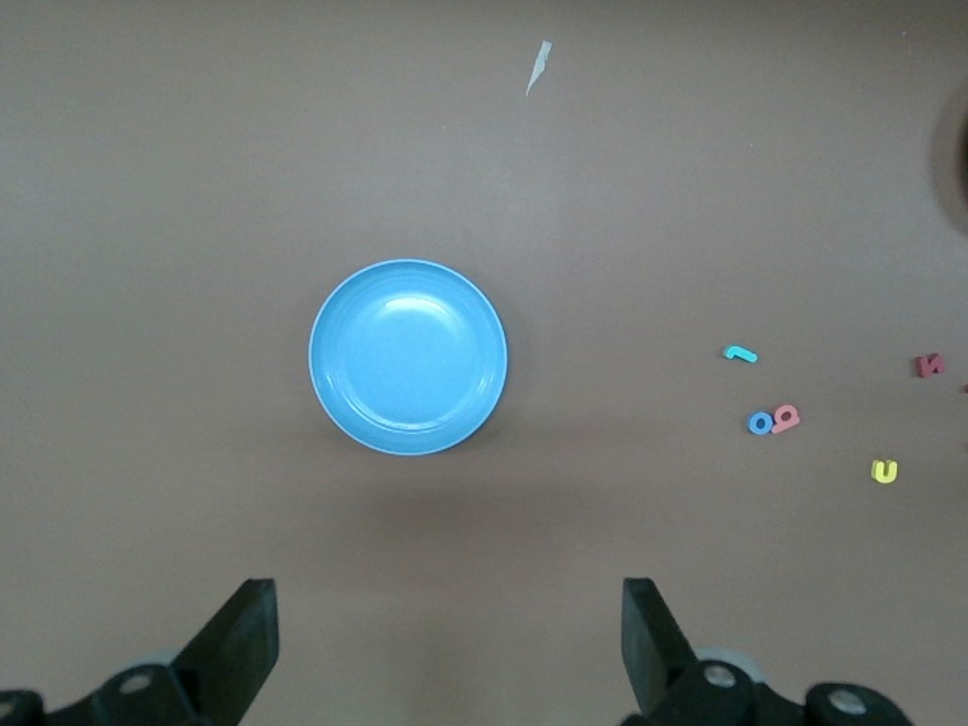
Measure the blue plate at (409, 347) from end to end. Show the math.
Real size ≈ 19.6 cm
Endpoints: (309, 356), (505, 356)
Size in the image = 505 − 309 = 196 px
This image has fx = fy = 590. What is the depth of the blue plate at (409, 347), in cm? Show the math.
Distance = focal length × real size ÷ size in the image = 590 × 19.6 ÷ 196 = 59.0 cm
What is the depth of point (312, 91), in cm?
57.5
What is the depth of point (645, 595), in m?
0.136
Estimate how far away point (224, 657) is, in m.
0.120
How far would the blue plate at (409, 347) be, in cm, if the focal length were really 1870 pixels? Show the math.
Distance = focal length × real size ÷ size in the image = 1870 × 19.6 ÷ 196 = 187.0 cm
